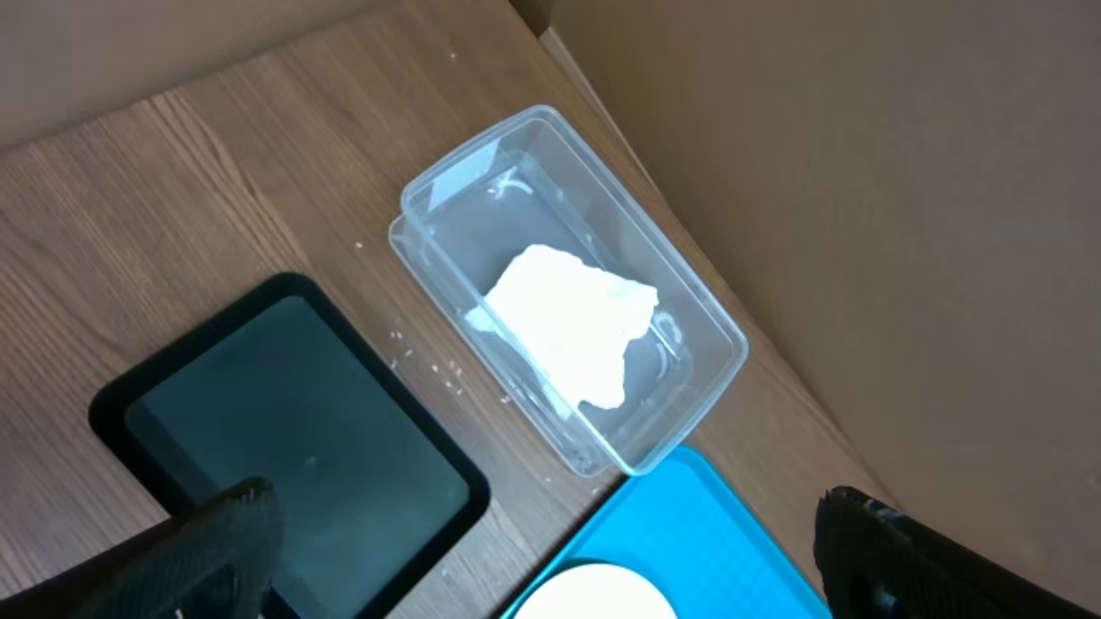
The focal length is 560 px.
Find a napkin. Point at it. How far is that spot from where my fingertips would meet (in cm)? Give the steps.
Where the fingertips would meet: at (548, 508), depth ≈ 9.5 cm
Napkin: at (568, 318), depth ≈ 55.9 cm
Ahead = object depth - fingertip depth = 55.9 - 9.5 = 46.4 cm
Right of the fingertips ≈ 1.5 cm
Down from the fingertips ≈ -2.6 cm
Distance = sqrt(ahead^2 + right^2 + down^2) = sqrt(46.4^2 + 1.5^2 + (-2.6)^2) = 46.5 cm
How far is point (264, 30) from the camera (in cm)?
53.5
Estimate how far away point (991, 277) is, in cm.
45.9
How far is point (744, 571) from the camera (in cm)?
59.1
